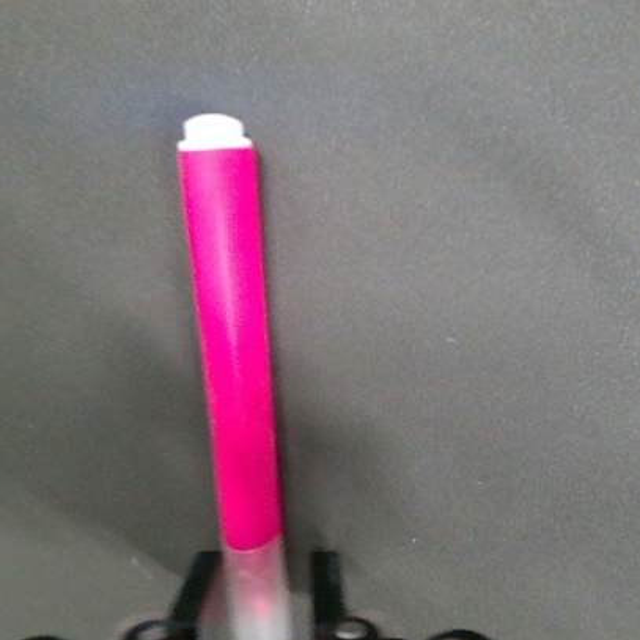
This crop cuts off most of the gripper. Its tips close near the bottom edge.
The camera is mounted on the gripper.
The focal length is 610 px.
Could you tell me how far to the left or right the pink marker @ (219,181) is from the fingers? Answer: Left 0.7 cm.
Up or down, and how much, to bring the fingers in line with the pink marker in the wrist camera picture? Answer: Up 10.5 cm.
